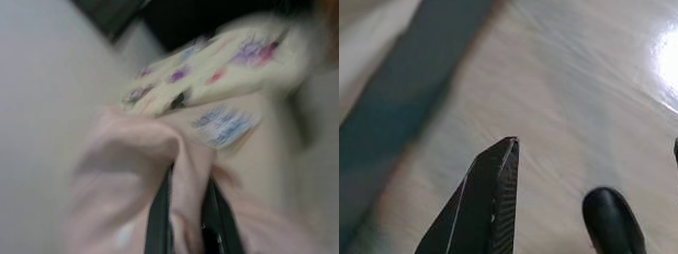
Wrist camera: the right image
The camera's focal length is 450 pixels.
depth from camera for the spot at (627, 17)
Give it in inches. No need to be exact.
Depth: 25 inches.
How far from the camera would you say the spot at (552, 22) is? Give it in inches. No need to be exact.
The depth is 26 inches.
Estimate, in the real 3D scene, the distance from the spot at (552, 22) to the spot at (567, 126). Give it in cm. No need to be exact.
I get 16 centimeters.
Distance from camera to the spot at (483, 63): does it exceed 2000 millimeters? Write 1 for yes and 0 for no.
0
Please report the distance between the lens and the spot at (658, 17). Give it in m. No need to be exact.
About 0.62 meters.
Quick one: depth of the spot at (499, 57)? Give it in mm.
Its depth is about 692 millimeters.
